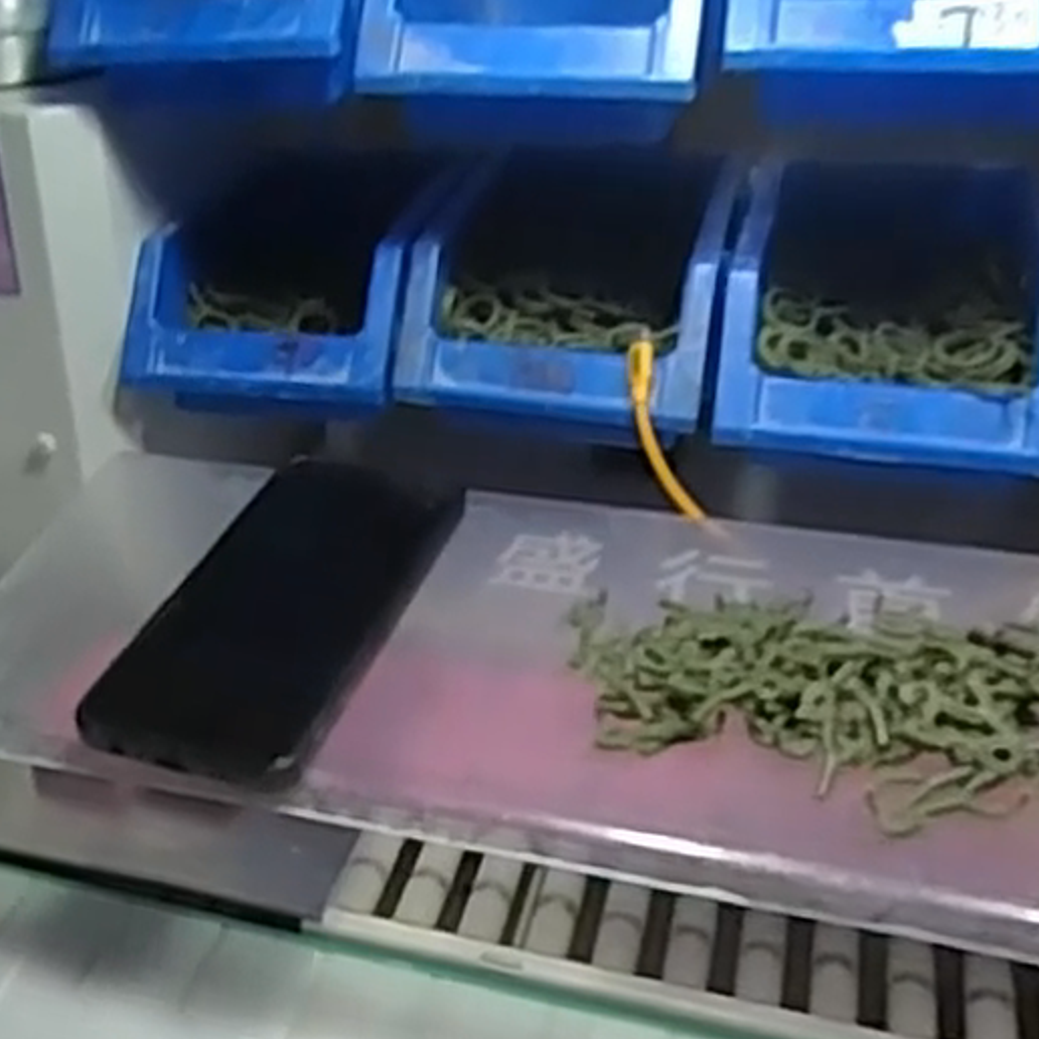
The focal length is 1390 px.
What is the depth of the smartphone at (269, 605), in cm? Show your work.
Opposite edges: (366, 467), (168, 770)
Physical size across the view ≈ 12.6 cm
Apparent size = sqrt((366 - 168)^2 + (770 - 467)^2) = 362 px
Distance from the camera = focal length * physical size / apparent size = 1390 * 12.6 / 362 = 48.4 cm
